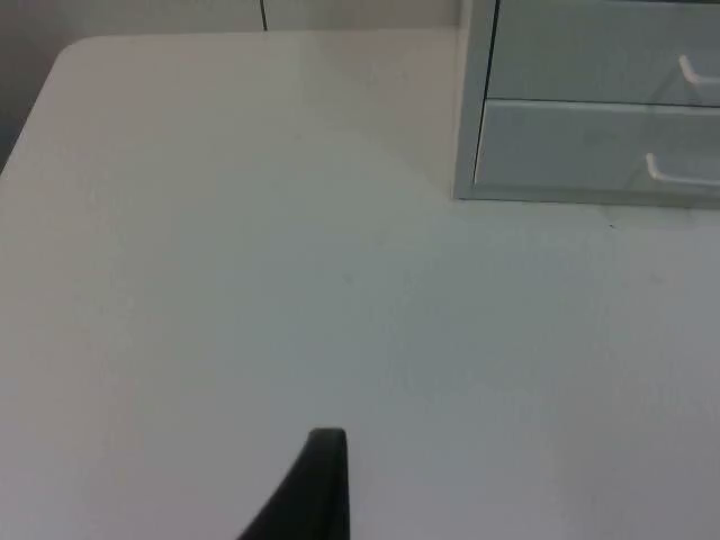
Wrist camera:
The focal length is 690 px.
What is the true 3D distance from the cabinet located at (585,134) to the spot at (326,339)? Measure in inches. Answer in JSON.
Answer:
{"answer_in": 9.5}
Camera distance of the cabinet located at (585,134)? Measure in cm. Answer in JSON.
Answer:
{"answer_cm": 51.0}
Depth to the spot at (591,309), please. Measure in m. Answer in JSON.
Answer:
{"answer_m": 0.494}
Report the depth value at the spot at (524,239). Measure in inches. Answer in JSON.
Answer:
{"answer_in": 21.4}
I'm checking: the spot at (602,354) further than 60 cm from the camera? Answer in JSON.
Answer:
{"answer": false}
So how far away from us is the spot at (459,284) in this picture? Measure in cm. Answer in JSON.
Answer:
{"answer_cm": 51.4}
